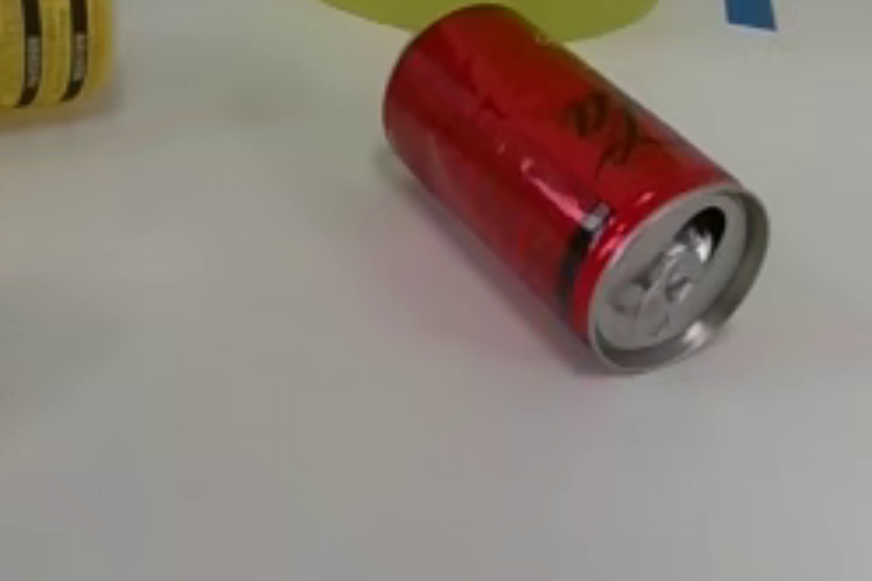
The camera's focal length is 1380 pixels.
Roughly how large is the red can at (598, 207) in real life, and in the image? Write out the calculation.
Real size ≈ 10.9 cm
Edges: (410, 43), (724, 317)
Size in the image = √((724 − 410)² + (317 − 43)²) = 417 px
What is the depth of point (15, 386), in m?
0.31
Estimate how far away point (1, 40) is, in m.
0.37
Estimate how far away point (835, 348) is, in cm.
35.9
